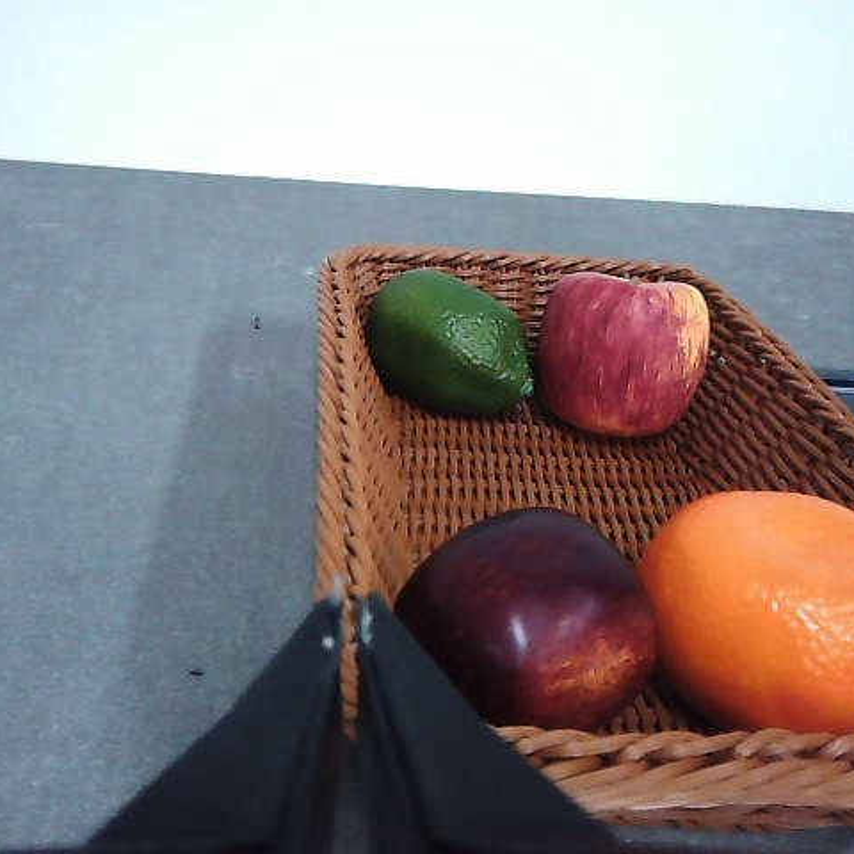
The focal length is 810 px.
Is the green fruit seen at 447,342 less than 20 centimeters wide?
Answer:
Yes
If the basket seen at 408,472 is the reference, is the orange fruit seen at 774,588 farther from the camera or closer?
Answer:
Closer
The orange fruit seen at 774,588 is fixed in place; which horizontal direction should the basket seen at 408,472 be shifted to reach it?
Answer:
Right
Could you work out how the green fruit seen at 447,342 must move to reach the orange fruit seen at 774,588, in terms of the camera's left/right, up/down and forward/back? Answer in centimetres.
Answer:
Right by 6.9 centimeters, down by 7.8 centimeters, back by 13.8 centimeters
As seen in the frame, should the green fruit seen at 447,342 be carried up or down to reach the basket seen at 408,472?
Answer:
Down
